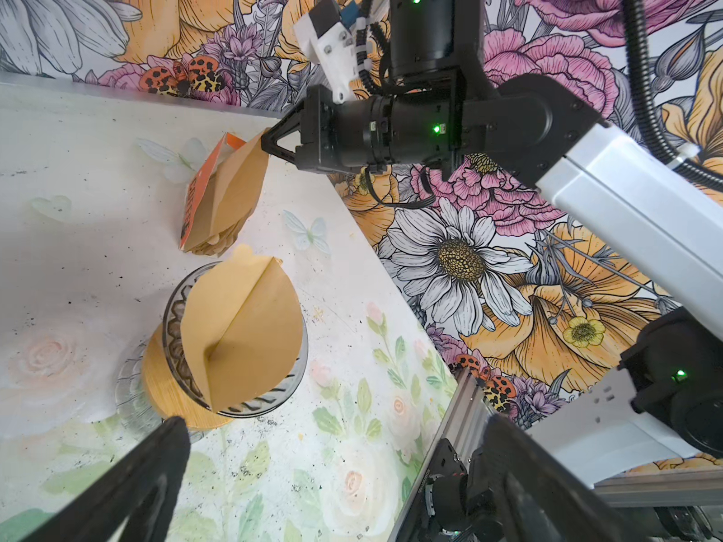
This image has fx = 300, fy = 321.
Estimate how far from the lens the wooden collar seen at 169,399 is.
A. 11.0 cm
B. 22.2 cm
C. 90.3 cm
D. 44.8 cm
B
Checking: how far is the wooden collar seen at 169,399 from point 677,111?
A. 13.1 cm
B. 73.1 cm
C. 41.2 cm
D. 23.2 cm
B
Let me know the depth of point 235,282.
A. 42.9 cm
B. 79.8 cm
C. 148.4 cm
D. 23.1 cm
D
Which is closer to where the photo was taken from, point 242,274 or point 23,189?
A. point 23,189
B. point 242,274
B
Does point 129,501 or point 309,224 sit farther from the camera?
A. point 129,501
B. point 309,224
B
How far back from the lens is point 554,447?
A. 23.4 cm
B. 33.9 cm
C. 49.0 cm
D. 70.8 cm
B
